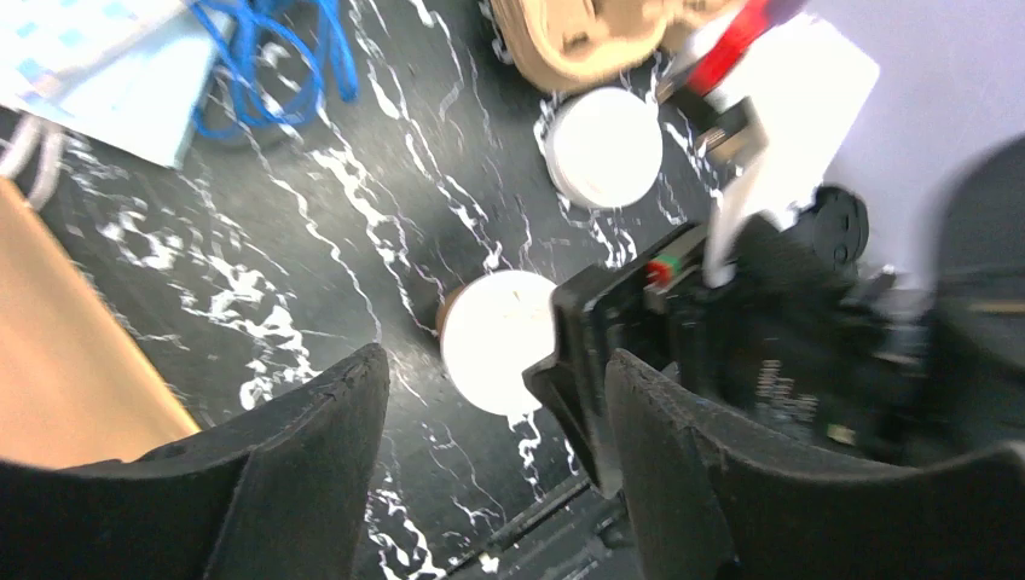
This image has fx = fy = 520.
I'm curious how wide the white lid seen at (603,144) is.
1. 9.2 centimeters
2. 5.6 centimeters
1. 9.2 centimeters
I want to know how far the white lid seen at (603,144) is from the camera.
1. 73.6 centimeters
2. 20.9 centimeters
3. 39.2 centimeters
3. 39.2 centimeters
